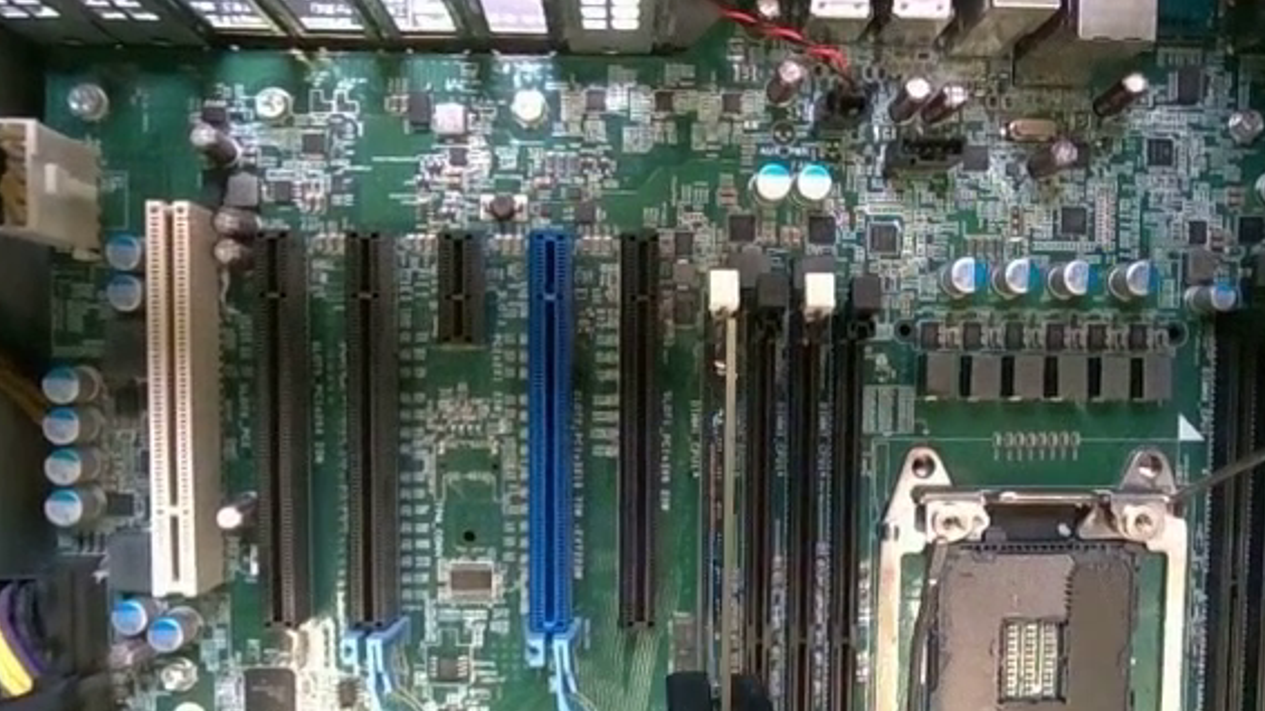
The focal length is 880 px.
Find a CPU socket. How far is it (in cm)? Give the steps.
Location: (1035, 651)
Edge pixels: (876, 635), (1182, 642)
Span in the image = √((1182 − 876)² + (642 − 635)²) = 306 px
True span ≈ 7.6 cm
Distance from the camera = focal length × true span ÷ span in the image = 880 × 7.6 ÷ 306 = 21.9 cm
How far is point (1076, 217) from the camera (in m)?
0.207
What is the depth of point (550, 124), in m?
0.203
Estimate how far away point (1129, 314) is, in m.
0.209
